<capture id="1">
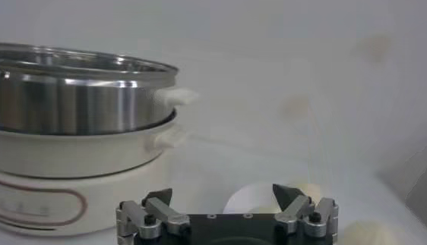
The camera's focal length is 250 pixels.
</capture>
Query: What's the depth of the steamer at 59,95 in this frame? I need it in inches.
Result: approx. 10 inches
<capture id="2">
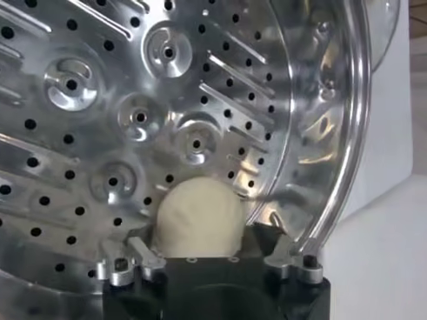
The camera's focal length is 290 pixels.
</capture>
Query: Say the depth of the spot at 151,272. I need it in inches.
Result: approx. 6 inches
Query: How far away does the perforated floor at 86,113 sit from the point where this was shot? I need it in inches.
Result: approx. 8 inches
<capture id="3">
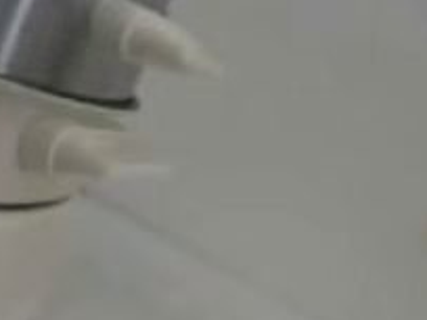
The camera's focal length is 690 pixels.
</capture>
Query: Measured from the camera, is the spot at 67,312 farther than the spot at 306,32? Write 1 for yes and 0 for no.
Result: 0
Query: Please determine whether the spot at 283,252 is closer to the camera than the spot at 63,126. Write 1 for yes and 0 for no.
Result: 0
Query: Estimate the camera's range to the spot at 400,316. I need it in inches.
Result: approx. 26 inches
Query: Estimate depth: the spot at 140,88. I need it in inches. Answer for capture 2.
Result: approx. 8 inches
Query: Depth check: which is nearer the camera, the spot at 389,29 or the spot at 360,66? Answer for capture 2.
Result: the spot at 360,66
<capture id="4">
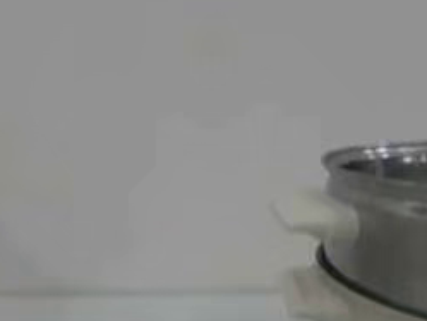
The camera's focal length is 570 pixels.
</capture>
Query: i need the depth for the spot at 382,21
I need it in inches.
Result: approx. 28 inches
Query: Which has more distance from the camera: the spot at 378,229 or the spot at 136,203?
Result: the spot at 136,203
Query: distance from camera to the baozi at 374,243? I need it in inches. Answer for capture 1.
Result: approx. 14 inches
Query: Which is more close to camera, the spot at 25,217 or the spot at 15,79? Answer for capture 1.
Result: the spot at 15,79
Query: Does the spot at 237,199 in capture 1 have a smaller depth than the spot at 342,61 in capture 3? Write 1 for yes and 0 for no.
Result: 1
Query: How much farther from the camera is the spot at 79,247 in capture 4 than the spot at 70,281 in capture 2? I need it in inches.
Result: 20 inches
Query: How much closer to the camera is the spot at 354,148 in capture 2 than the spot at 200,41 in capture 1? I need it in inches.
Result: 19 inches
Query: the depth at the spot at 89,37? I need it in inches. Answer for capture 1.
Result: approx. 30 inches
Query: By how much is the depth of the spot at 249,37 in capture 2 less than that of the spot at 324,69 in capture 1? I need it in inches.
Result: 16 inches
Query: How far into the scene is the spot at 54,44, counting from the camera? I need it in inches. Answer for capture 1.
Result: approx. 31 inches
